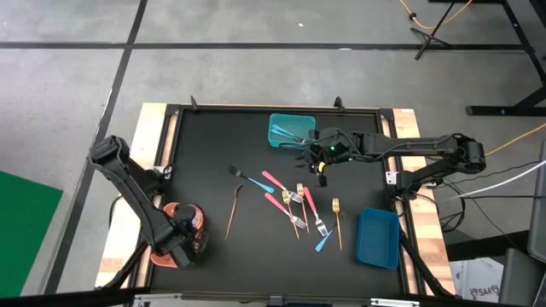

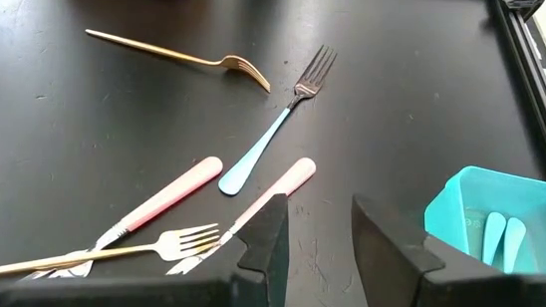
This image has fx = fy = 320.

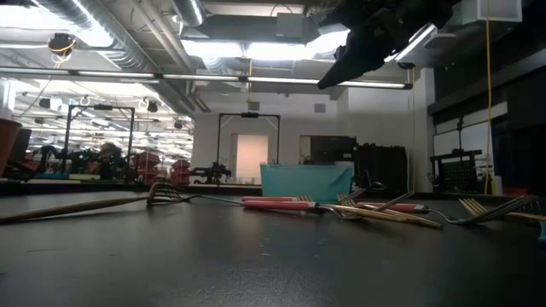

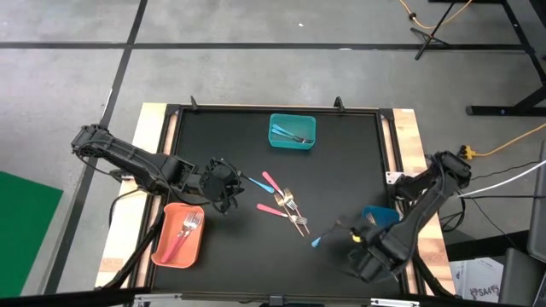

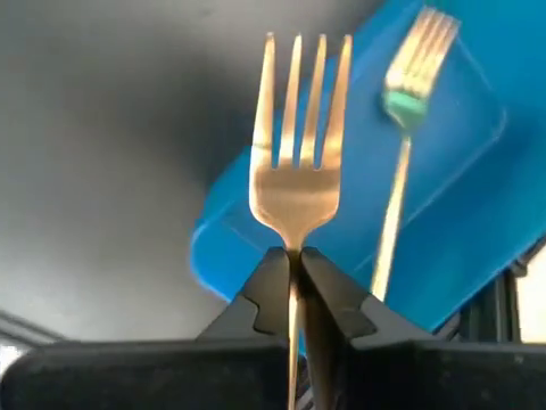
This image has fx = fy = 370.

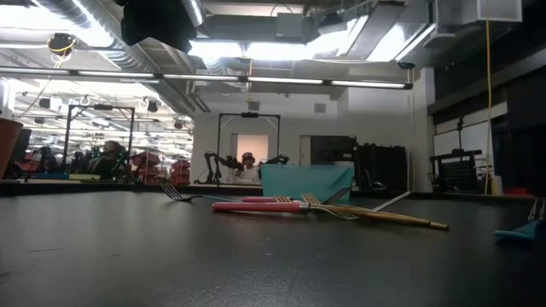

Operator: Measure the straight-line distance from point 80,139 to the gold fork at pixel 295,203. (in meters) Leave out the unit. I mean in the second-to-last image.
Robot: 0.145
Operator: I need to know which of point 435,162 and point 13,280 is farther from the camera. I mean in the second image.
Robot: point 435,162
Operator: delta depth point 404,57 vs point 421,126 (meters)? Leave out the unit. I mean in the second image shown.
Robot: 0.057
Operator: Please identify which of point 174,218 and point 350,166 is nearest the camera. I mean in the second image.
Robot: point 174,218
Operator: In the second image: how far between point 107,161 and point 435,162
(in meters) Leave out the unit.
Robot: 0.334
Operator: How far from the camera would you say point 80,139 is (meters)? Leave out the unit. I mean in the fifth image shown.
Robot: 0.197
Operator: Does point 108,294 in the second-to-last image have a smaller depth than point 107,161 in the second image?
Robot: Yes
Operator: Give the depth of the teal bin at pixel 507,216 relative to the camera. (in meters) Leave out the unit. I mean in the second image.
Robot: 0.312
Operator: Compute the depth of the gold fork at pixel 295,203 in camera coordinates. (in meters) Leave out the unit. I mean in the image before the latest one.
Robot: 0.110
